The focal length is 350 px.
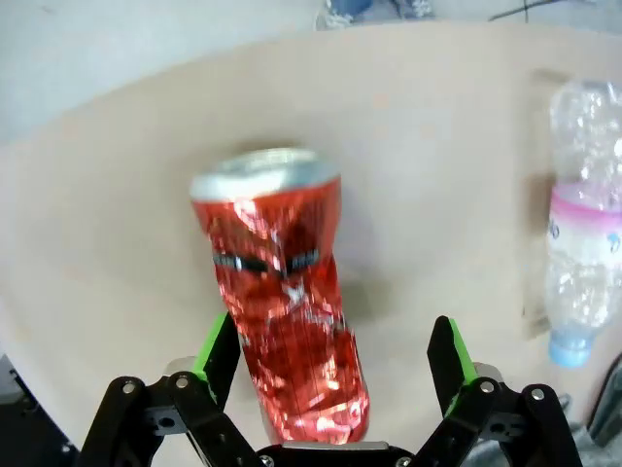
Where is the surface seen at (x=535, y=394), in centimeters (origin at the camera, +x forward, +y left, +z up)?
(8.6, -7.0, -4.8)

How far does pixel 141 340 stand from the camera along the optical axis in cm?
15.8

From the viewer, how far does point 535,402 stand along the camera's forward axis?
0.272 feet

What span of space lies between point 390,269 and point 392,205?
0.104 feet

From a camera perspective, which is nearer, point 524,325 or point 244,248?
point 244,248

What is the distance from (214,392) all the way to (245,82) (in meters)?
0.114

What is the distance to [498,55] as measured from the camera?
0.448 ft

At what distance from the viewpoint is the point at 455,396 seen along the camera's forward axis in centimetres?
10.1

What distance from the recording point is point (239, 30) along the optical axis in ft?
2.682

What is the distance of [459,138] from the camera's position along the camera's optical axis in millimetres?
148

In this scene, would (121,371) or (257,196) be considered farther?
(121,371)

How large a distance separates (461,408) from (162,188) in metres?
0.134

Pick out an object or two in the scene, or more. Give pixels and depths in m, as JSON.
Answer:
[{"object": "crushed red can", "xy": [283, 293], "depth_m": 0.111}]

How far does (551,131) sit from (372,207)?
0.373ft

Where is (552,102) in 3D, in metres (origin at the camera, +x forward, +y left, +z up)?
(0.149, -0.131, 0.073)

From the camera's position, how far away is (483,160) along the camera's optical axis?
0.154 m

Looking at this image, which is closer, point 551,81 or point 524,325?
point 551,81

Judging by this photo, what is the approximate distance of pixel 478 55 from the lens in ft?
0.444
